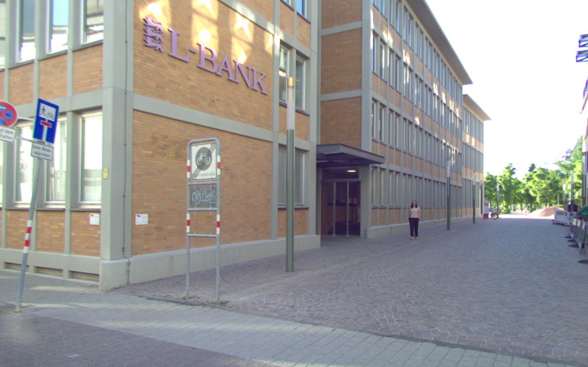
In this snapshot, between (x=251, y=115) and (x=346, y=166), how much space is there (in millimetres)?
8692

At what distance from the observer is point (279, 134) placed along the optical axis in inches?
511

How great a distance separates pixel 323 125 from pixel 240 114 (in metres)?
9.67

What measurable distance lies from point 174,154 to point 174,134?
444 mm

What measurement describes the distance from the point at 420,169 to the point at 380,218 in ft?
27.4

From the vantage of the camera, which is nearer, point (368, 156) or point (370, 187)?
point (368, 156)

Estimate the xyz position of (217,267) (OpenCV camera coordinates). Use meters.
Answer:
(-1.84, 2.00, 10.19)

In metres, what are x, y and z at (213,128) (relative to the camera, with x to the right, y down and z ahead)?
(-1.98, -1.31, 10.45)

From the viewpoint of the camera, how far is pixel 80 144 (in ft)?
29.1

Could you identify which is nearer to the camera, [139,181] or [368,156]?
[139,181]

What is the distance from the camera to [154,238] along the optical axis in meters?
8.93

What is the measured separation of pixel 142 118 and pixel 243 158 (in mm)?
3379

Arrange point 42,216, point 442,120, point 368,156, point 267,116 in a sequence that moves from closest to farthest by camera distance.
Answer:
point 42,216 < point 267,116 < point 368,156 < point 442,120

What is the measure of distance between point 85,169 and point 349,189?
17096mm

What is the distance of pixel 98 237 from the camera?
8235mm

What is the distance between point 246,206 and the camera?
11.6 m

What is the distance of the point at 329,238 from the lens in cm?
2011

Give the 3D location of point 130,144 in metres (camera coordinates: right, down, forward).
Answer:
(-3.19, -0.73, 8.36)

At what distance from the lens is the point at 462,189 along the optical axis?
39884 millimetres

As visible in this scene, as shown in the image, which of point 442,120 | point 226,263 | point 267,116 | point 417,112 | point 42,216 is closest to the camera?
point 42,216

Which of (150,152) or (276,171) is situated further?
(276,171)

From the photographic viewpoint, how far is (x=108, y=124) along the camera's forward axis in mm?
8091

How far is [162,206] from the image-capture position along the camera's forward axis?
915 centimetres
